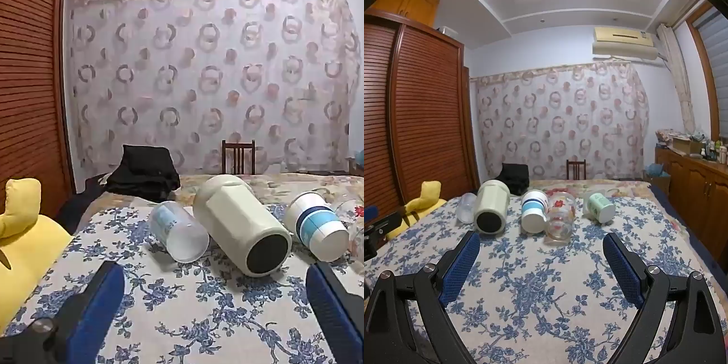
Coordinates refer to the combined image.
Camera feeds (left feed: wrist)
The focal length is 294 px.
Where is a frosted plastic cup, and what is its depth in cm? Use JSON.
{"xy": [178, 232], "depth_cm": 34.8}
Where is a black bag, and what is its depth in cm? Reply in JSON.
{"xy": [145, 170], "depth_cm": 129.3}
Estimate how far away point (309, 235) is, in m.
0.350
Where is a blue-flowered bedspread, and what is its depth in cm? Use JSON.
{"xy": [219, 349], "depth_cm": 22.8}
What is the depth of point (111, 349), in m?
0.221
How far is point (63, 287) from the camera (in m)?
0.300
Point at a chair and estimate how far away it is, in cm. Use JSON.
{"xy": [239, 156], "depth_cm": 221.4}
